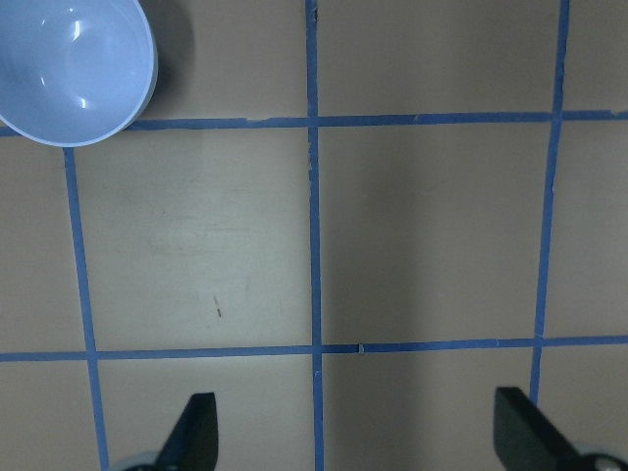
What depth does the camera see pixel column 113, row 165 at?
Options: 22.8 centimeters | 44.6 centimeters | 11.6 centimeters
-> 44.6 centimeters
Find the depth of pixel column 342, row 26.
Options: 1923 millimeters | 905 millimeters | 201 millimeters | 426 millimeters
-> 426 millimeters
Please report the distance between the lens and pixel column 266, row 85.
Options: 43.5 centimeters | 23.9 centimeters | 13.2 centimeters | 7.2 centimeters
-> 43.5 centimeters
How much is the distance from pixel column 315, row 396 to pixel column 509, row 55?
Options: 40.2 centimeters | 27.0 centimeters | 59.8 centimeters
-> 40.2 centimeters
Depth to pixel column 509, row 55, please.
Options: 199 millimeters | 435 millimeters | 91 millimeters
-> 435 millimeters
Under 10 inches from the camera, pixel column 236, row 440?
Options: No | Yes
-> No
